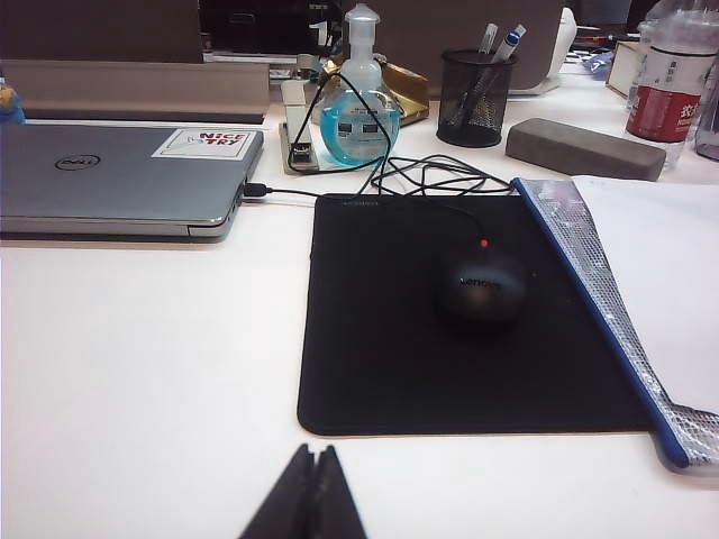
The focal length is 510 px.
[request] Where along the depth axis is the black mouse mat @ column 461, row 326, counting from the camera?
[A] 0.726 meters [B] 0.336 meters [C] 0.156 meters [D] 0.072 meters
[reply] B
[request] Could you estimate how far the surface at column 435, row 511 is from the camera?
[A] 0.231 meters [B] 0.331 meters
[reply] A
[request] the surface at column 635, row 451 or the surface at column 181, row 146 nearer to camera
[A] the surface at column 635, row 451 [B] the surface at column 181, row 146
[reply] A
